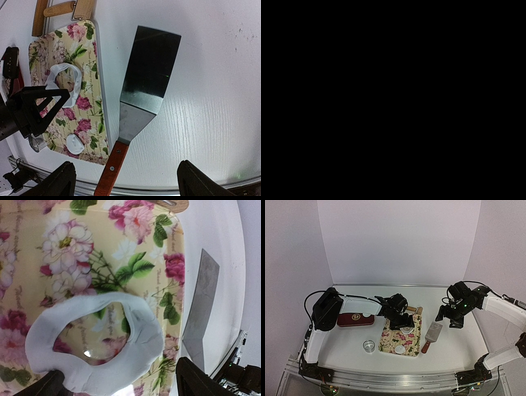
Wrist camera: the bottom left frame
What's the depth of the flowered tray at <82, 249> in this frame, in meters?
0.092 meters
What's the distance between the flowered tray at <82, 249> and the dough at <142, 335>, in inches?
3.5 inches
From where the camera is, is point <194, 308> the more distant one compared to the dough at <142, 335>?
yes
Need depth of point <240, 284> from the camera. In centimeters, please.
30.8 centimeters
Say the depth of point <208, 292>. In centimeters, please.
19.6 centimeters
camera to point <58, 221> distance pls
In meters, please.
0.080 meters
